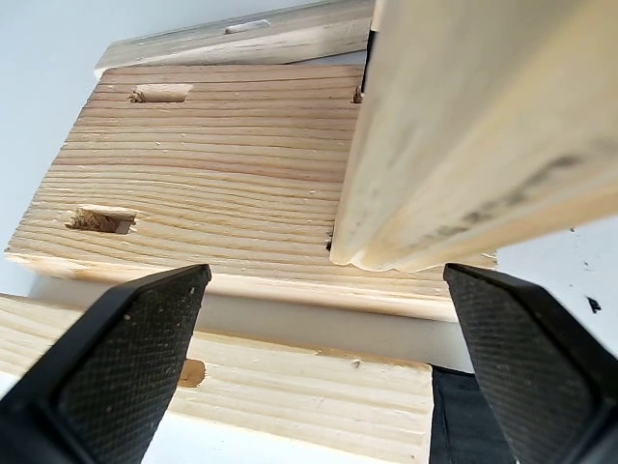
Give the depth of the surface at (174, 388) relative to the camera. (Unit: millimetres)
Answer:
It's about 78 millimetres away.
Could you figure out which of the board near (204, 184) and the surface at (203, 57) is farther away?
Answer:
The surface at (203, 57) is more distant.
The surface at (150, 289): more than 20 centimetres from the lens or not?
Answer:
no
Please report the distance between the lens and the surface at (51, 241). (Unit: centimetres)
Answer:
It's 14.3 centimetres away.
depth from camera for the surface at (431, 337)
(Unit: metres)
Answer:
About 0.131 metres from the camera.
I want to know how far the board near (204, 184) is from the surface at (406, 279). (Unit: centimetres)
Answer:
It comes to 10.6 centimetres.
